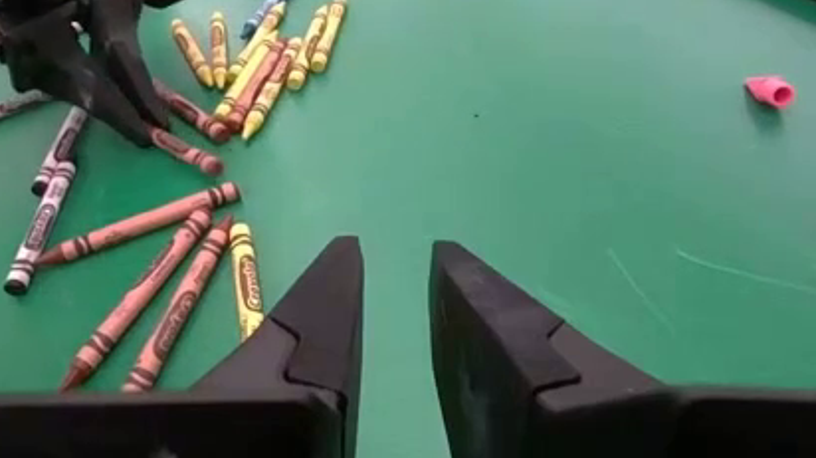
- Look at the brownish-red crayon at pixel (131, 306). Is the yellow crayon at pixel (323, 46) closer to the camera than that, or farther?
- farther
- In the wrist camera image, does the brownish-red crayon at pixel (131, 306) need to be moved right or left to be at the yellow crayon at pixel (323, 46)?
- right
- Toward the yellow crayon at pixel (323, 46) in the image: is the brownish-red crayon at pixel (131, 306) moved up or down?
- up
